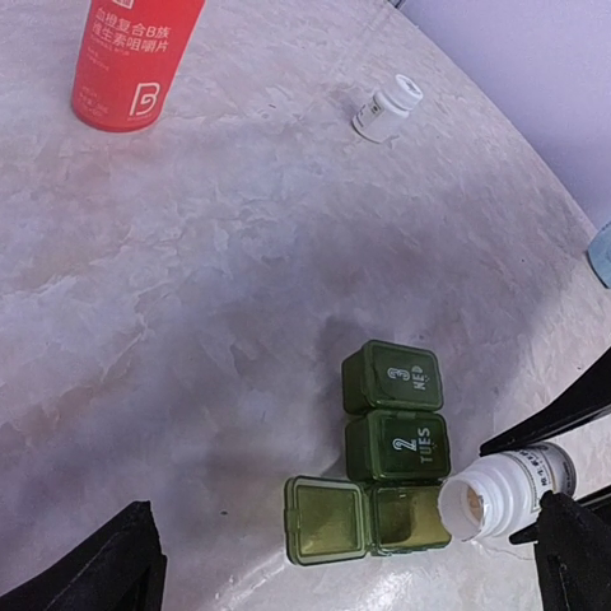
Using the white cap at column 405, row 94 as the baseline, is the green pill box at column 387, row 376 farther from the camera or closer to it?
closer
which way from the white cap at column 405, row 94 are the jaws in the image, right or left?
left
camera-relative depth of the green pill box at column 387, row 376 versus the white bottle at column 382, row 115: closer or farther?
closer
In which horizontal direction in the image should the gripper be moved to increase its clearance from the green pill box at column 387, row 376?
left
